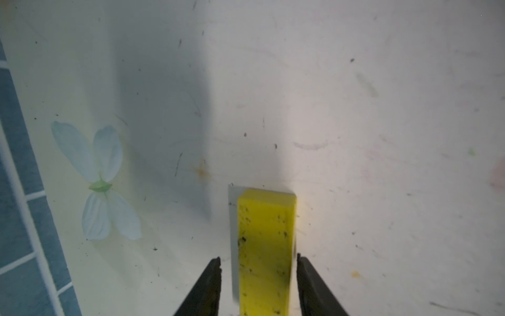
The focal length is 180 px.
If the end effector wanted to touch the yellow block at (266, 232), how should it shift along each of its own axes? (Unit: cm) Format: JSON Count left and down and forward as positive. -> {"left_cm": -0.5, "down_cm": -2.2, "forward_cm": 0.1}
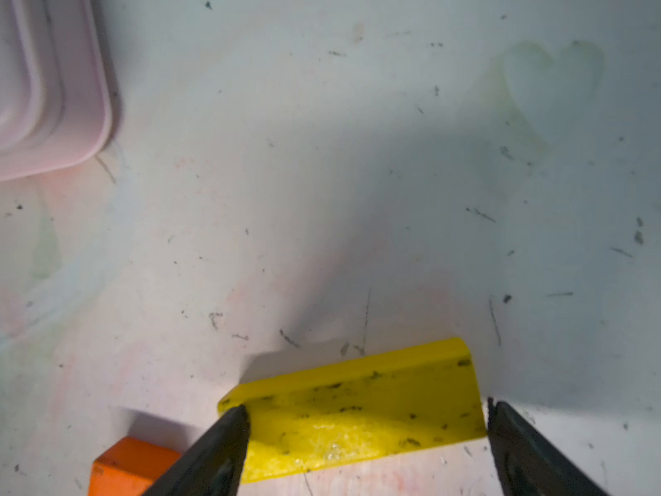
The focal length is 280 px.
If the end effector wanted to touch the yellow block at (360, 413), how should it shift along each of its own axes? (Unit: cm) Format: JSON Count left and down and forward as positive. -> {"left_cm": 0.1, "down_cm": -0.3, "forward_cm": -0.1}
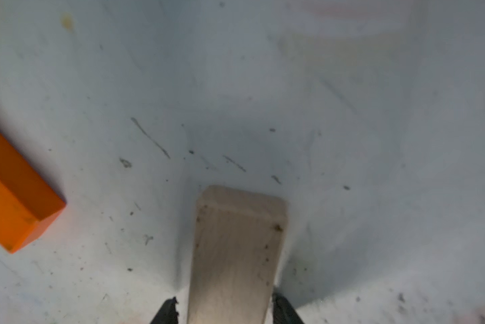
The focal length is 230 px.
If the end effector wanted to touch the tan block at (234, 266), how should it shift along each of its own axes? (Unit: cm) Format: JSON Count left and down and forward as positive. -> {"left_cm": -0.4, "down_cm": -2.8, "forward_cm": -0.5}
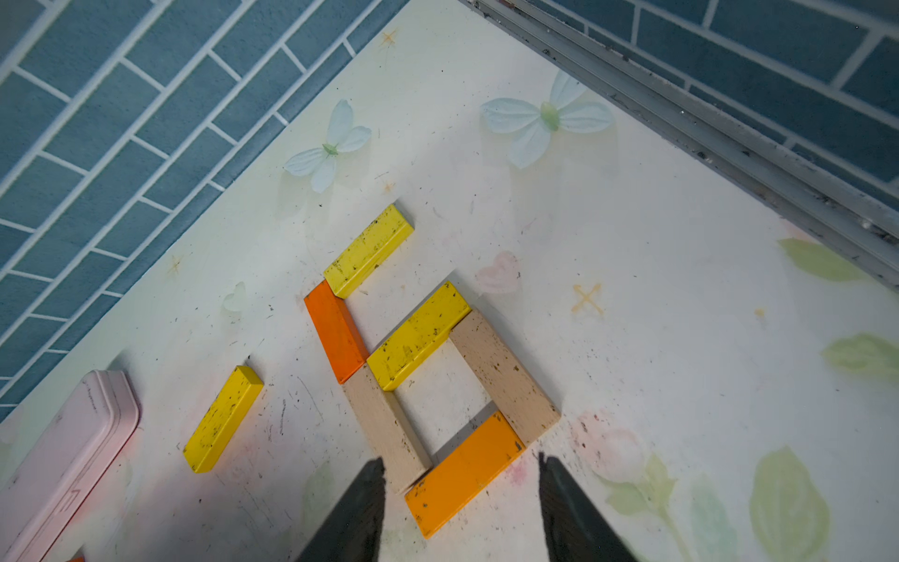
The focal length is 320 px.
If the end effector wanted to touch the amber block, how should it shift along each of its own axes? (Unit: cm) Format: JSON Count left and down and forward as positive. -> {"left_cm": -0.6, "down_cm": 11.0, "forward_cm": 7.3}
